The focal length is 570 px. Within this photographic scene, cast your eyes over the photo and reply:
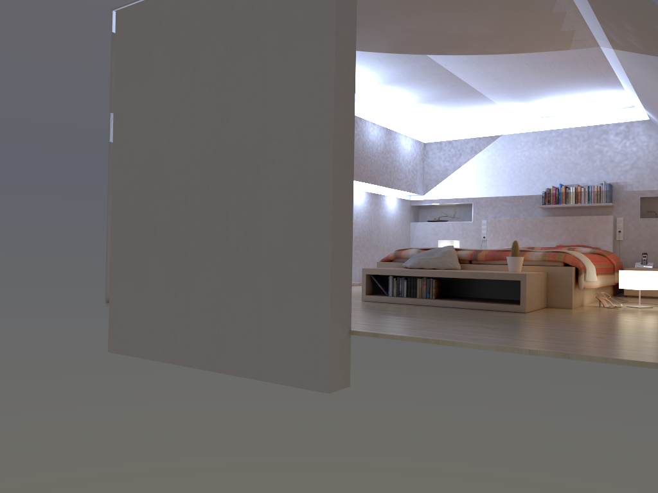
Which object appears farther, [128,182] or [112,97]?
[112,97]

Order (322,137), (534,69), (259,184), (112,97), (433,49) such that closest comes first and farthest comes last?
(322,137), (259,184), (112,97), (433,49), (534,69)

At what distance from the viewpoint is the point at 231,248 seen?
3544 millimetres

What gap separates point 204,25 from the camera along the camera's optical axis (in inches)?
147

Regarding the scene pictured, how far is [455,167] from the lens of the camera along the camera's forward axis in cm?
867

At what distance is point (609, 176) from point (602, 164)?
0.61 feet

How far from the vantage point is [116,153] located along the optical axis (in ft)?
13.9

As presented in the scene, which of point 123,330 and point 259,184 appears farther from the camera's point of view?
point 123,330

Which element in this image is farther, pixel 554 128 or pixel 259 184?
pixel 554 128

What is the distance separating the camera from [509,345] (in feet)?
9.21

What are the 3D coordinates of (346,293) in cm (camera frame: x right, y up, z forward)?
(10, -26, 324)

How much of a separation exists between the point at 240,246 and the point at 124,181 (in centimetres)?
125

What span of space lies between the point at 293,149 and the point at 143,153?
136 centimetres

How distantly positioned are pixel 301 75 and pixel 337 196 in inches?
29.1

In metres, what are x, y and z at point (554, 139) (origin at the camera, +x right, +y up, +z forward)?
(3.11, 1.47, 7.85)

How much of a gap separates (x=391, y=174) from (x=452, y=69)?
7.65 feet

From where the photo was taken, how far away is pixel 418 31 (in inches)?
195

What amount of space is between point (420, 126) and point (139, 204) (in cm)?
549

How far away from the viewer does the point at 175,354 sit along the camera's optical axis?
381cm

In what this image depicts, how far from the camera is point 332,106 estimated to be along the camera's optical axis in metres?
3.13

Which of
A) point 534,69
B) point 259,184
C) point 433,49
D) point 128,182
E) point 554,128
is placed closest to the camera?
point 259,184

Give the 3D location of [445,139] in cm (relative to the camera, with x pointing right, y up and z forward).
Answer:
(179, 165, 877)

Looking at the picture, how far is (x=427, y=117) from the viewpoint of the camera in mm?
8015
